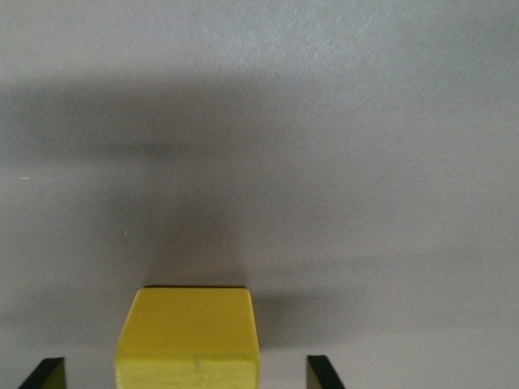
> The yellow block located at (188, 345): nearer than 1 centimetre to the end effector's fingertips?
nope
